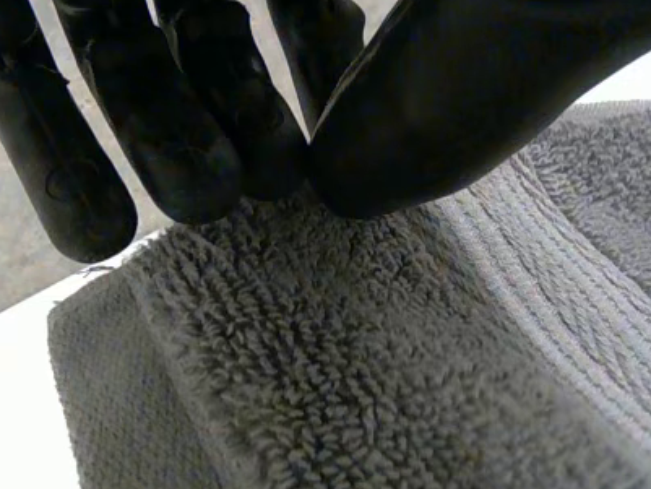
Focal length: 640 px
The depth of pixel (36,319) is 46.5 cm.
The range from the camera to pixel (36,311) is 47.9 cm.
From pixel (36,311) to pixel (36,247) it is 5.9 cm.
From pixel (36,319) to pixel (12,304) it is 5.8 cm.
